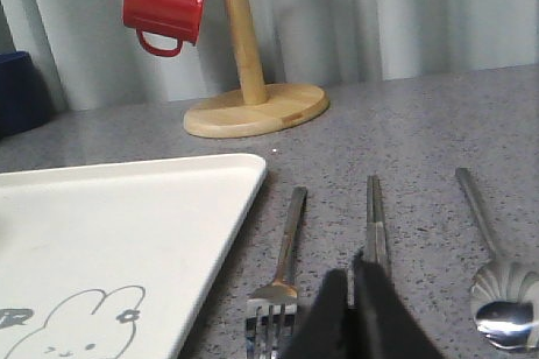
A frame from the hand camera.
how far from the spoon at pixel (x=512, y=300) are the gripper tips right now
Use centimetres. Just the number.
15.9
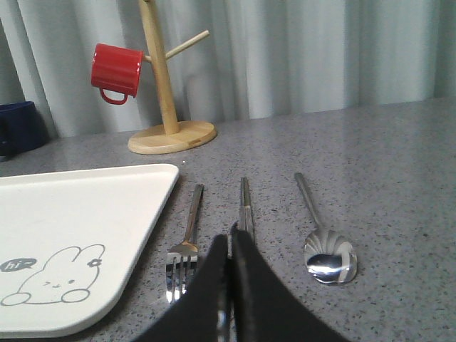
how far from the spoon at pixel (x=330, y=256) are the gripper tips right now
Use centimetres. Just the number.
15.7
